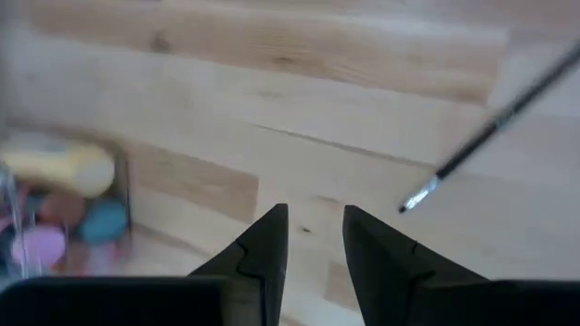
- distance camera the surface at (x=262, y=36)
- 9.0 inches
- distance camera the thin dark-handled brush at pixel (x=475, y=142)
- 7.5 inches
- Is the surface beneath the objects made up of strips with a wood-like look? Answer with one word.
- Yes
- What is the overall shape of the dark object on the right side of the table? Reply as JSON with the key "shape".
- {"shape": "long, thin and straight"}
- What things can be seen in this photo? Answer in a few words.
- Brush, yellow bottle, colourful round items, gripper fingers, wooden surface
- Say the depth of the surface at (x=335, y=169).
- 9.0 inches
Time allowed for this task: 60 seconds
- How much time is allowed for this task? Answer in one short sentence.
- The time allowed is 60 seconds.
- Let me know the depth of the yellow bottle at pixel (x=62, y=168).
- 10.9 inches
